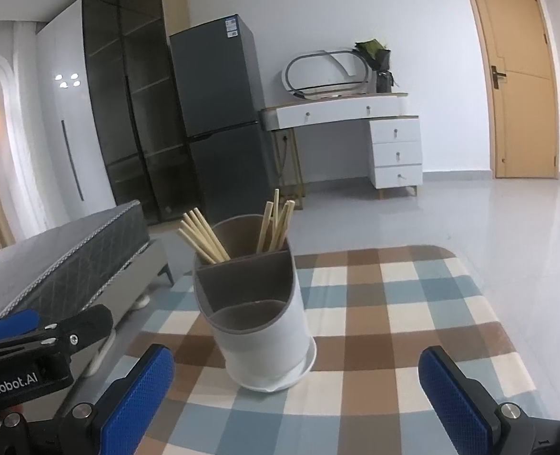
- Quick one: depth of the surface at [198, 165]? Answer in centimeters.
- Looks like 189.9 cm.
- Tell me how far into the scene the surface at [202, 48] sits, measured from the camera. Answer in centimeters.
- 159.9 cm or so.
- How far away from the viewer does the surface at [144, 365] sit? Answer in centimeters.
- The camera is 8.8 cm from the surface at [144, 365].
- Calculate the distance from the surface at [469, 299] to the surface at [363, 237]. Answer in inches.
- approx 43.5 in
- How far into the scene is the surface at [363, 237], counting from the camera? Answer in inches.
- I'd estimate 57.7 in.
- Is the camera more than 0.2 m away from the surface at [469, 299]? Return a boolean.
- True
